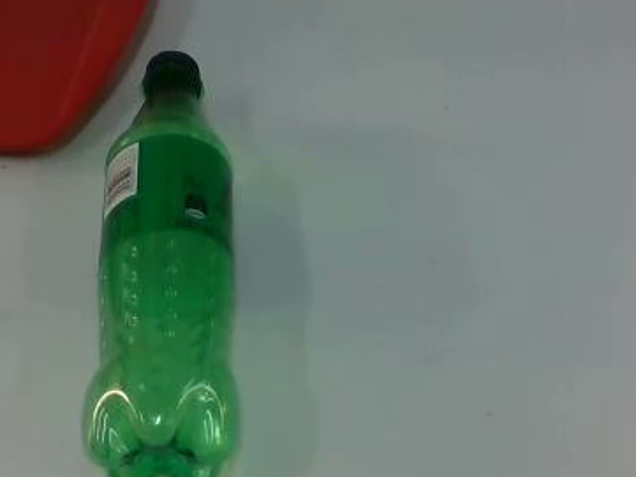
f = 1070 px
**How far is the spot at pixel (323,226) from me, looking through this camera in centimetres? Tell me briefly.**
The depth is 53.7 centimeters.

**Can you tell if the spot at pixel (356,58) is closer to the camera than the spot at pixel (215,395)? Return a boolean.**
false

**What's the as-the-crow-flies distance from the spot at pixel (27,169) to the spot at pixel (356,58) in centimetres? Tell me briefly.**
I'd say 19.9 centimeters.

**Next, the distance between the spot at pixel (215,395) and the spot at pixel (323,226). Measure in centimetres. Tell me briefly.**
Just about 14.7 centimeters.

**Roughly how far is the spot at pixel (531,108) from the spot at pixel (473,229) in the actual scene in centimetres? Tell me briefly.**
9.9 centimeters

